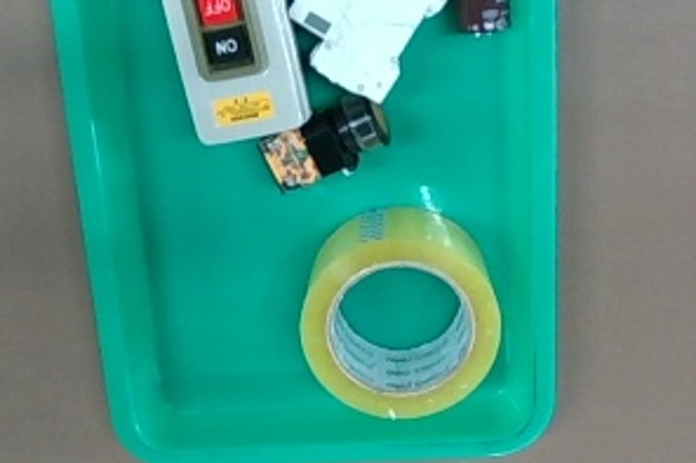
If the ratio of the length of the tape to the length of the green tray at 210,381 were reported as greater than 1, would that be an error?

Yes.

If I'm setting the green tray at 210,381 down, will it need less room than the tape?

No.

